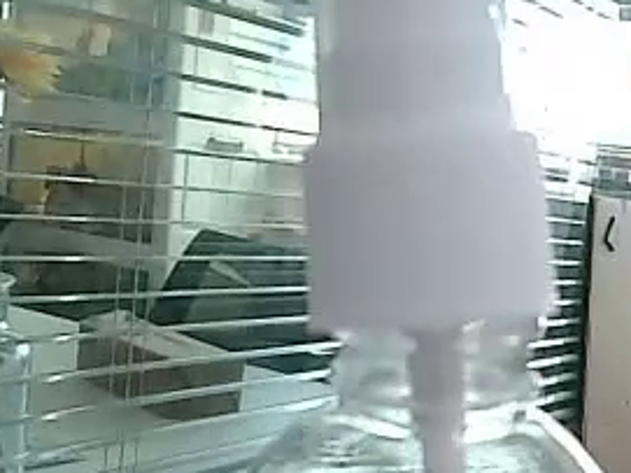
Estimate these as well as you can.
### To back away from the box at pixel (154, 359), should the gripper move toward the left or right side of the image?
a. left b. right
b

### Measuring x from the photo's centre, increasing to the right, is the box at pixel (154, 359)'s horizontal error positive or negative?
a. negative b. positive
a

